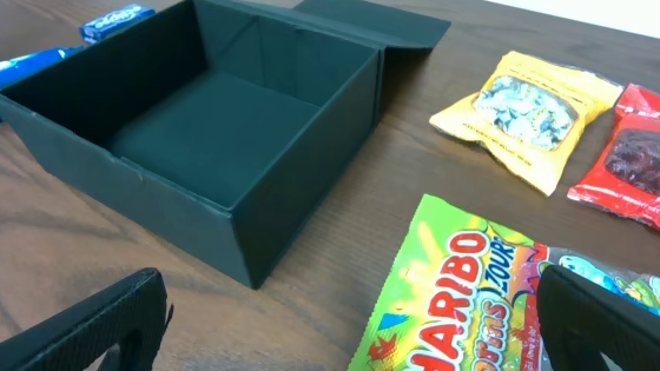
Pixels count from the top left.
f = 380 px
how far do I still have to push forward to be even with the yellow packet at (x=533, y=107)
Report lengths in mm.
roughly 249 mm
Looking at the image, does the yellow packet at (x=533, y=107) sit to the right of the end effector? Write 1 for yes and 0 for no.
1
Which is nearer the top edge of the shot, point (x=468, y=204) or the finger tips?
point (x=468, y=204)
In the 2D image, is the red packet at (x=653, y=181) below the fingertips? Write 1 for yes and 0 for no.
0
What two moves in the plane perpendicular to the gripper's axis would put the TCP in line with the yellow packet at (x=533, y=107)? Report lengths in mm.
right: 162 mm, down: 27 mm
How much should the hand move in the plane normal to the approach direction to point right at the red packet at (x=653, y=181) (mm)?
right: 220 mm, down: 58 mm
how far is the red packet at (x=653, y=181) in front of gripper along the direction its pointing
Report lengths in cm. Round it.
roughly 17 cm
